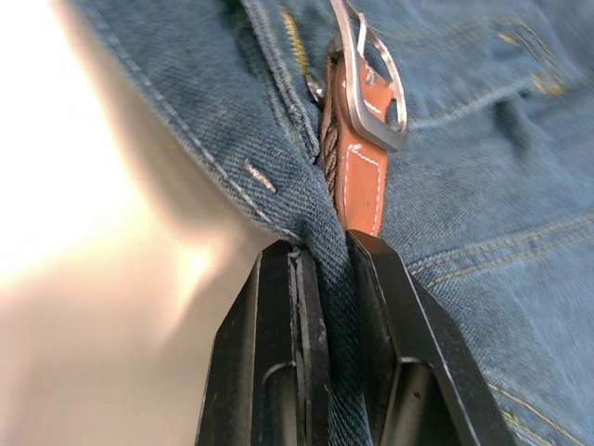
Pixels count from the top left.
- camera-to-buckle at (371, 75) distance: 107 mm
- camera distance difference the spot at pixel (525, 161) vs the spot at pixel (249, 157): 63 mm
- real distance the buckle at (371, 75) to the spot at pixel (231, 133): 49 mm
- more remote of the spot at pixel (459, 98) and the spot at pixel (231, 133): the spot at pixel (459, 98)
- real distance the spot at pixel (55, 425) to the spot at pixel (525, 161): 175 mm
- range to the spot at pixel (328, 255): 80 mm
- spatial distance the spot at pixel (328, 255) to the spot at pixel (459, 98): 103 mm
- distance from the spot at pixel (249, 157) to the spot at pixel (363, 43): 54 mm
